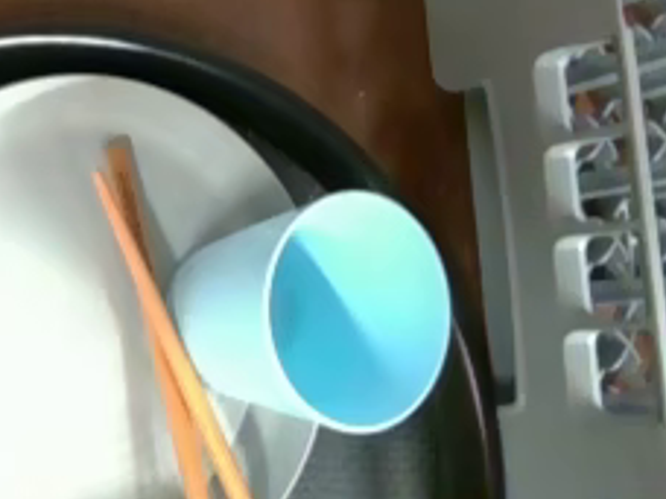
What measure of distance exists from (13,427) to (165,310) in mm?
66

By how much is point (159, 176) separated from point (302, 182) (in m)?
0.07

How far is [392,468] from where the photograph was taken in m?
0.42

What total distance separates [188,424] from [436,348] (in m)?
0.09

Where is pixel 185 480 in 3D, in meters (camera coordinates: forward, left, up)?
(0.344, 0.054, -0.084)

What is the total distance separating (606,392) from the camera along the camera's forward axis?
1.355 feet

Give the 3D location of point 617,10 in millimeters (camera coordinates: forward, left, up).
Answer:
(394, -115, 98)

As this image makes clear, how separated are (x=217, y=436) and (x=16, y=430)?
72mm

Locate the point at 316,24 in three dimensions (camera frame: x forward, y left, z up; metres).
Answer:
(0.428, 0.008, 0.102)

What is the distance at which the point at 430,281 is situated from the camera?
0.33 m

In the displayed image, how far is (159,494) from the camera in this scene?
352mm

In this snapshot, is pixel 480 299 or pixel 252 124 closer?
pixel 252 124

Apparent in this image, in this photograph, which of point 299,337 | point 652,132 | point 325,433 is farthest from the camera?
point 652,132

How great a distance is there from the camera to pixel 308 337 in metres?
0.36

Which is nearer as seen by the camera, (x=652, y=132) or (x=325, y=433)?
(x=325, y=433)

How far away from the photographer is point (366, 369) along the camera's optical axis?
334 mm

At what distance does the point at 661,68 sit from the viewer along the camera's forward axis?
1.789 ft

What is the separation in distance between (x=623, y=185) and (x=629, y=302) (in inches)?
1.90

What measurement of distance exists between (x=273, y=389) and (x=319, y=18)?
0.20m

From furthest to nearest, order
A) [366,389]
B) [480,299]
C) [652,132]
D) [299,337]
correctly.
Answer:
1. [652,132]
2. [480,299]
3. [299,337]
4. [366,389]

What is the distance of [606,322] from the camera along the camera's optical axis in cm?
40.2

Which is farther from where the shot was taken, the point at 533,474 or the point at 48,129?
the point at 533,474

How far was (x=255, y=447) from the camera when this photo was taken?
0.38 meters
